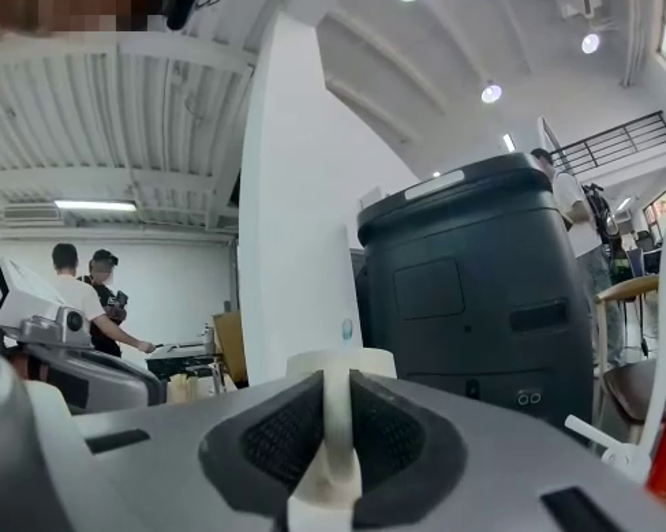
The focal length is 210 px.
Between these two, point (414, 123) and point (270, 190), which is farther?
point (414, 123)

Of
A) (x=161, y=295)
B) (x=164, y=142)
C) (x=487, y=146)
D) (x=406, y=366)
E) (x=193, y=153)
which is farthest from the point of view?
(x=487, y=146)

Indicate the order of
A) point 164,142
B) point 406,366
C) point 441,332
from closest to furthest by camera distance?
1. point 441,332
2. point 406,366
3. point 164,142

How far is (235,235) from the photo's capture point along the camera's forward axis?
3.498 meters

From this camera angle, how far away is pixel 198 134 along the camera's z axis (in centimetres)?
171.1

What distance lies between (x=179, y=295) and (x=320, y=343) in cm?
389.2

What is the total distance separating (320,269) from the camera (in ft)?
1.525

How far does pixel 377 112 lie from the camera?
398.2 centimetres

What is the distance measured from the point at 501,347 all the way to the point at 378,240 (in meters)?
0.378

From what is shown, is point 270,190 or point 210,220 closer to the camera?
point 270,190

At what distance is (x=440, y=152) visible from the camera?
15.917ft

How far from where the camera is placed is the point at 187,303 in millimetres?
3232

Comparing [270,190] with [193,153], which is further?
[193,153]

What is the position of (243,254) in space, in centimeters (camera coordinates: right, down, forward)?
(-22.2, -2.9, 49.2)

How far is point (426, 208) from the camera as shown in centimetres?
42.1

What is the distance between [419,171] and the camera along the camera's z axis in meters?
5.524

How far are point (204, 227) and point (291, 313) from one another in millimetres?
3961

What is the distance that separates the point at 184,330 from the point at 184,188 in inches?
92.98

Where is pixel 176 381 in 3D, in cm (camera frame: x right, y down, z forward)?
(-66.2, 48.1, 68.3)

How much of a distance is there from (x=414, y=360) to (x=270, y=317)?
0.337 metres

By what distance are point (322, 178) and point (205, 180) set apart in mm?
2615

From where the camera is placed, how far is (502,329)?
31.8 centimetres

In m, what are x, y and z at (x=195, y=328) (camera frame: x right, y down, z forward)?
(-2.421, 1.082, 3.188)
